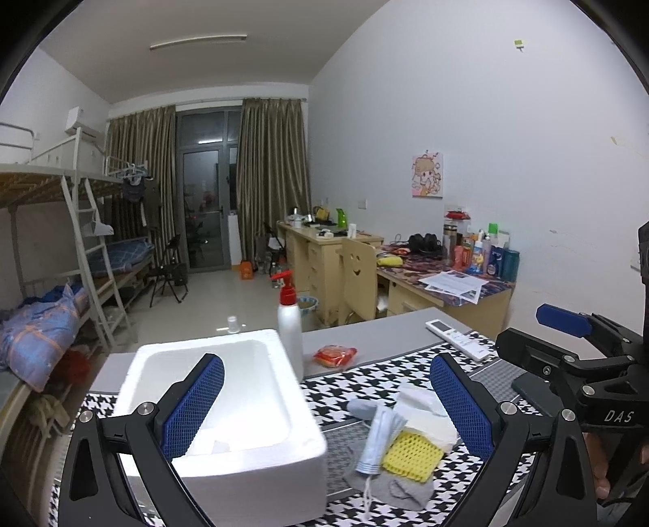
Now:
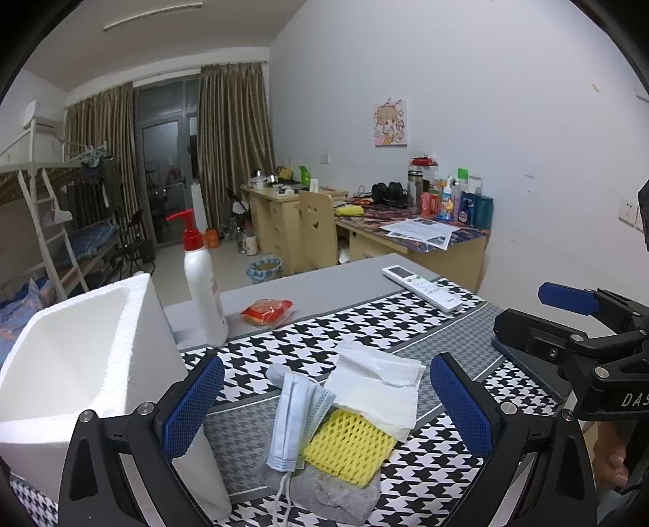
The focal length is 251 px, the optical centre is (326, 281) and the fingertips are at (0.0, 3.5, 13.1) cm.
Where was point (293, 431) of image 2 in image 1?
[381, 444]
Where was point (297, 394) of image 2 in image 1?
[385, 419]
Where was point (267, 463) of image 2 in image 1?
[356, 469]
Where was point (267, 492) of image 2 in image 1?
[352, 492]
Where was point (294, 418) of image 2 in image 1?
[382, 435]
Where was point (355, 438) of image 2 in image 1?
[416, 450]
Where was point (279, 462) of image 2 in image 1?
[368, 467]
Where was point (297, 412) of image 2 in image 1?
[384, 431]
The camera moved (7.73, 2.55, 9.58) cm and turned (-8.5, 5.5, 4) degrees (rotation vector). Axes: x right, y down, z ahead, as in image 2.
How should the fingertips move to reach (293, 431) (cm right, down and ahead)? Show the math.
In image 1: (381, 444)
Lens distortion: too large to triangulate
Estimated depth: about 17.7 cm
Right of the camera: about -2.7 cm
Down from the camera: about 12.2 cm
From the fingertips = (right, down, depth) - fingertips = (-2.7, 12.2, 17.7) - (0.0, 3.5, 13.1) = (-2.7, 8.7, 4.6) cm
Between the fingers? no
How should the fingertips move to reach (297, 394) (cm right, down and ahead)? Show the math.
In image 1: (385, 419)
Lens distortion: too large to triangulate
Estimated depth: about 19.0 cm
Right of the camera: about -2.4 cm
Down from the camera: about 9.3 cm
From the fingertips = (right, down, depth) - fingertips = (-2.4, 9.3, 19.0) - (0.0, 3.5, 13.1) = (-2.4, 5.8, 5.9) cm
Between the fingers? no
